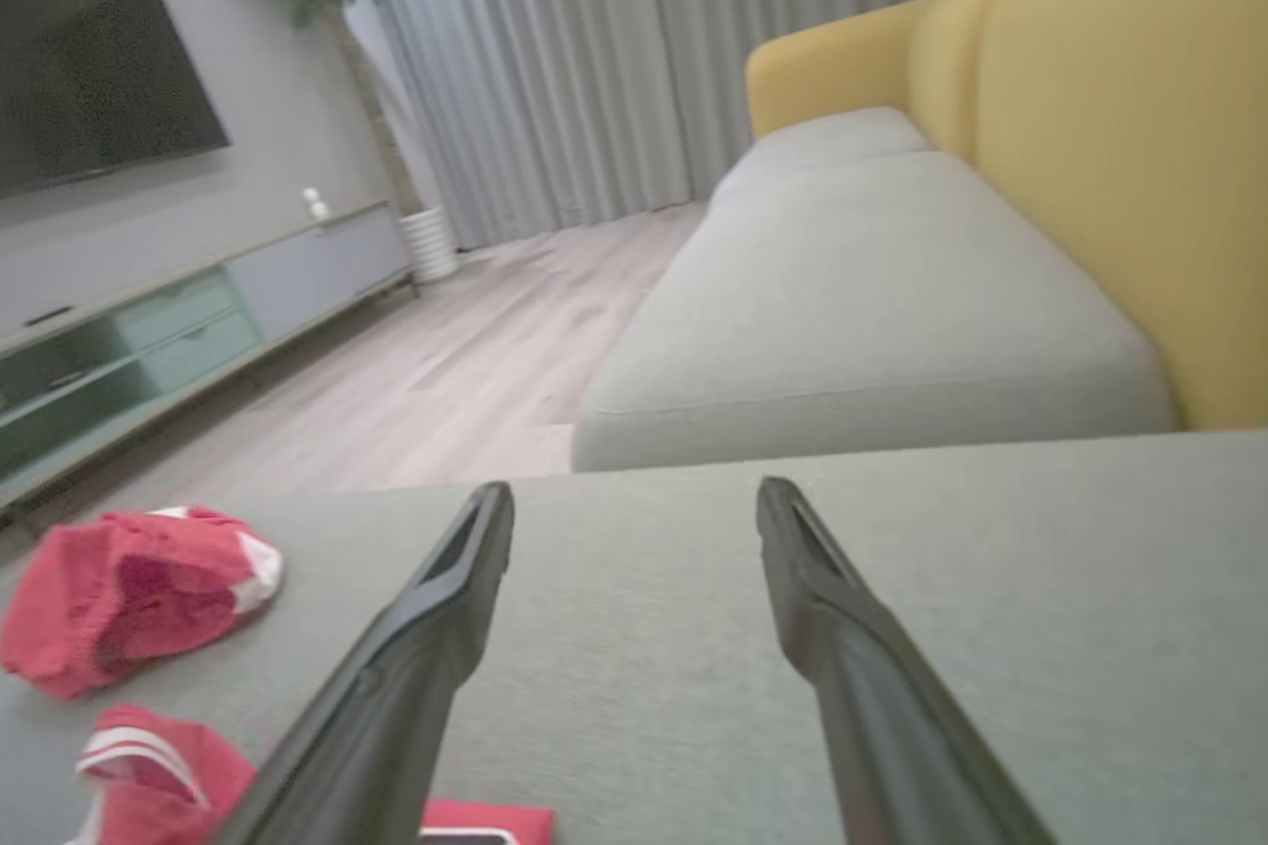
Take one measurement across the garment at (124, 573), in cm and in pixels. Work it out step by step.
Actual size ≈ 9.5 cm
Endpoints: (101, 518), (159, 655)
Size in pixels = sqrt((159 - 101)^2 + (655 - 518)^2) = 149 px
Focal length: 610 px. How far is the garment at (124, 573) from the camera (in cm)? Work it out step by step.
Depth = focal length * actual size / size in pixels = 610 * 9.5 / 149 = 38.9 cm
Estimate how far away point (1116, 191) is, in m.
0.61
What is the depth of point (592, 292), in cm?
235.1
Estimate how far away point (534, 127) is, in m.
3.56
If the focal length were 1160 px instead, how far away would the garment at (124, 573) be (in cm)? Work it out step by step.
Depth = focal length * actual size / size in pixels = 1160 * 9.5 / 149 = 74.0 cm
